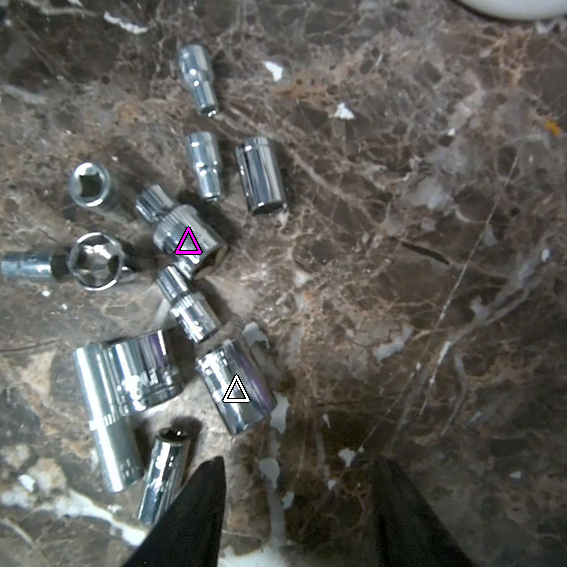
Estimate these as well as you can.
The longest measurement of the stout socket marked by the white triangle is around 1 in.
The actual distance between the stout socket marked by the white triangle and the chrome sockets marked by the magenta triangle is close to 2 in.
